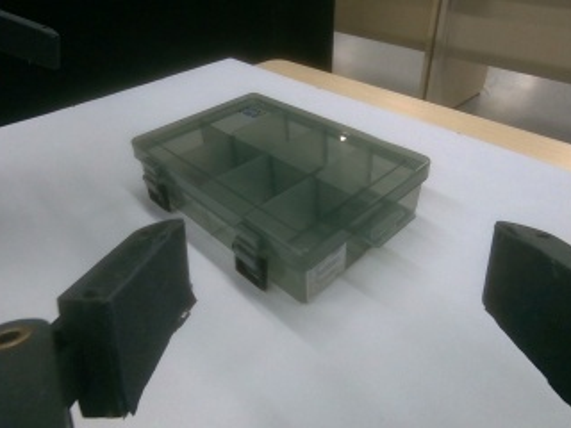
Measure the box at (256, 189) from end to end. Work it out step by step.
Physical size ~ 21.0 cm
Edge pixels: (132, 143), (386, 238)
Apparent size = sqrt((386 - 132)**2 + (238 - 143)**2) = 271 px
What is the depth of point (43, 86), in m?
0.744
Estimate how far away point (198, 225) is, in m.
0.292
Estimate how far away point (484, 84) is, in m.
2.202
